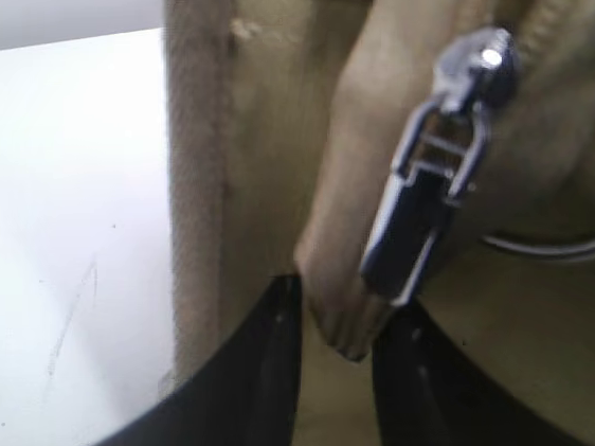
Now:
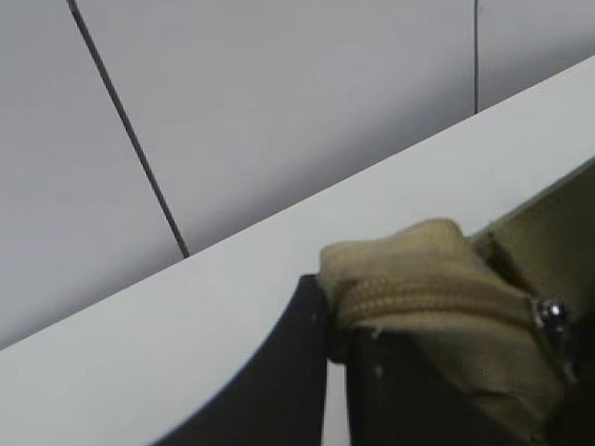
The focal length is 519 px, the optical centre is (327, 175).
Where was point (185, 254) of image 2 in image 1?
out of view
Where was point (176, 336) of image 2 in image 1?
out of view
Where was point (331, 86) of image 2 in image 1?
out of view
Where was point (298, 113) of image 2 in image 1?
out of view
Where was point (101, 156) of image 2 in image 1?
out of view
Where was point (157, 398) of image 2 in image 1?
out of view
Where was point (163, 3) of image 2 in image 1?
out of view
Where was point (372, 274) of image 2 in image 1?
moved
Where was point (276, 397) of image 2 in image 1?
on the gripper
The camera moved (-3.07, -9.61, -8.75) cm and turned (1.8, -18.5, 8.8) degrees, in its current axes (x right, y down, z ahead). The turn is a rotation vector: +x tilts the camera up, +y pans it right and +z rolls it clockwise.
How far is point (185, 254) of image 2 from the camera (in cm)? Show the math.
Match in image 1: out of view, so can't triangulate
Depth by eye ≈ 48.5 cm
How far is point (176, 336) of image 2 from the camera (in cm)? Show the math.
Match in image 1: out of view, so can't triangulate
Depth by eye ≈ 39.3 cm
